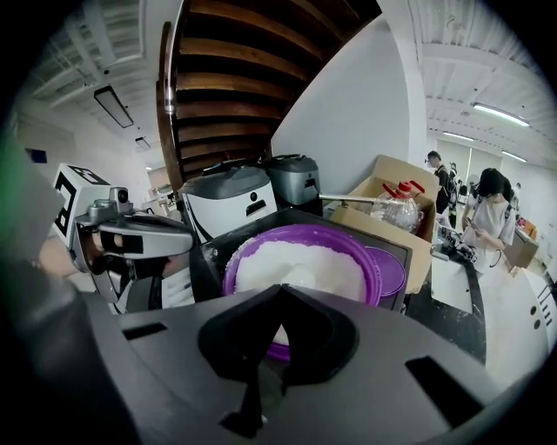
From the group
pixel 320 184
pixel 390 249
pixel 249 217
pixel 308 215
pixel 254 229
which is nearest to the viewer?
pixel 390 249

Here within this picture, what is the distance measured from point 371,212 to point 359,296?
717 mm

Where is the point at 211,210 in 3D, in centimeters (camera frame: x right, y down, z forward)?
(-36.1, -5.2, 63.1)

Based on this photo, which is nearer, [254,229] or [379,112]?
[254,229]

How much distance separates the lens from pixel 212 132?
46.79 inches

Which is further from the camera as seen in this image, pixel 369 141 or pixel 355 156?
pixel 355 156

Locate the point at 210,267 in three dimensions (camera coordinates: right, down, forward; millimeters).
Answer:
(-218, 141, 359)

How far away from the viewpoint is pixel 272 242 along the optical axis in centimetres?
20.4

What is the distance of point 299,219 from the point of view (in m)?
0.586

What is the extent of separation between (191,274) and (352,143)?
59.25 inches

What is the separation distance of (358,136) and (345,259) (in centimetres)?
134.2

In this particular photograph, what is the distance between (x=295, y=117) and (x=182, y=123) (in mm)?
1224

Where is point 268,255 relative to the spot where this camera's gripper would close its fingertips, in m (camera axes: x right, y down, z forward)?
(-0.014, 0.000, 0.088)

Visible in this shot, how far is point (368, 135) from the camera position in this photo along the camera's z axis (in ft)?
3.089

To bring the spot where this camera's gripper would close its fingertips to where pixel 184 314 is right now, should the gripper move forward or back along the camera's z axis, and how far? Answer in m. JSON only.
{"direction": "back", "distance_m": 0.059}

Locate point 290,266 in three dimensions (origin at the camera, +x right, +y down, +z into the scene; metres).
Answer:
(0.012, 0.068, 0.190)

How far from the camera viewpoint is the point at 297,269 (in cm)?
18.3

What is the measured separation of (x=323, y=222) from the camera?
54.2 cm

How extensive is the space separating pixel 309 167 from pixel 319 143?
40.3cm

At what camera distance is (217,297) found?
0.266 meters

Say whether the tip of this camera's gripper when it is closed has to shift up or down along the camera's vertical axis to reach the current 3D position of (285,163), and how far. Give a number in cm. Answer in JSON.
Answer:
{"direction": "up", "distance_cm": 55.4}

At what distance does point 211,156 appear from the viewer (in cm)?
160.1

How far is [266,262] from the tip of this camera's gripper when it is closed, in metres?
0.084

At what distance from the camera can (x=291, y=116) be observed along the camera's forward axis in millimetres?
1357

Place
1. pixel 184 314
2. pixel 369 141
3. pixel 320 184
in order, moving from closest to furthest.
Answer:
pixel 184 314 < pixel 369 141 < pixel 320 184

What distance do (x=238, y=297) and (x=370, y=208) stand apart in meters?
0.907

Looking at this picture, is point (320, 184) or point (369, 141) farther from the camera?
point (320, 184)
